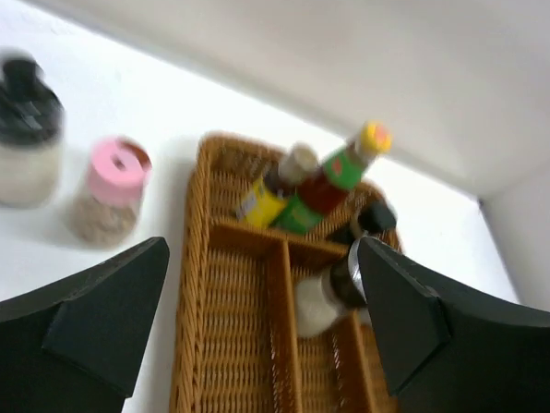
**Estimate the distance between the camera and the point at 89,346. In millimetres, please. Roughly is fine.**
Roughly 90 millimeters.

**how much deeper in the frame is the point at 437,17 than the black-capped jar at pixel 21,131
In millimetres, please. Roughly is fine.**
About 248 millimeters.

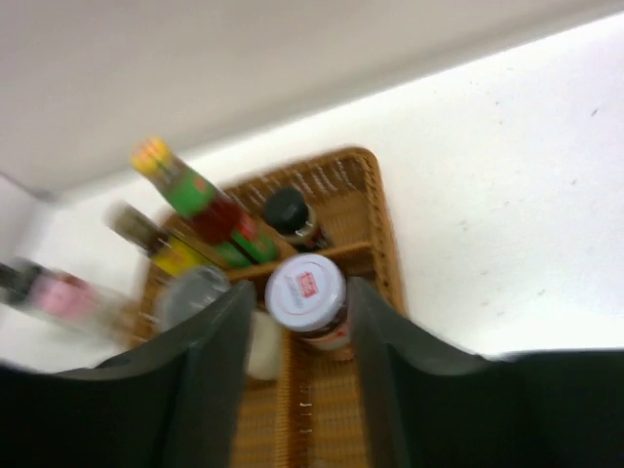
**Estimate the distance between the camera and the point at 292,341. In millimetres, please. Roughly is fine.**
Roughly 335 millimeters.

**how much deeper in the frame is the point at 454,93 than the red-white-capped jar at pixel 307,292
In millimetres, please. Roughly is fine.**
About 184 millimeters.

